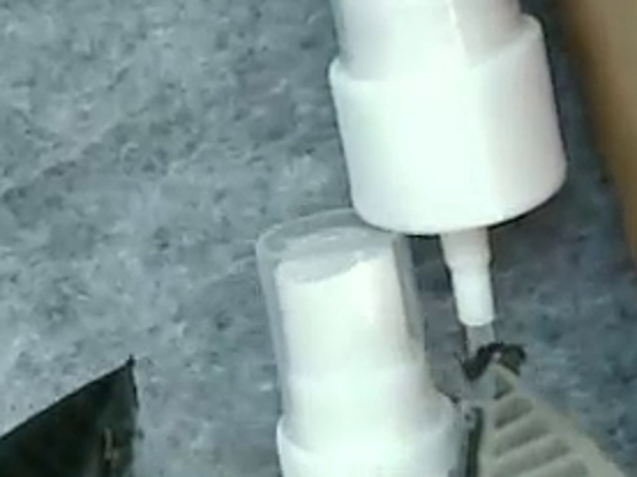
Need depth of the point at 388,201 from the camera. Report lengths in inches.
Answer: Maybe 4.3 in.
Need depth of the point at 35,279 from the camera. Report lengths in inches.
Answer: Maybe 5.1 in.
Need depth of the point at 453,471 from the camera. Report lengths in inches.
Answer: Maybe 4.8 in.
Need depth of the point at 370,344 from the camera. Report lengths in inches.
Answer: Maybe 4.6 in.
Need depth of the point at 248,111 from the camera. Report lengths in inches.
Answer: Maybe 4.9 in.
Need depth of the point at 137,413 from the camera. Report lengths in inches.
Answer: Maybe 5.4 in.
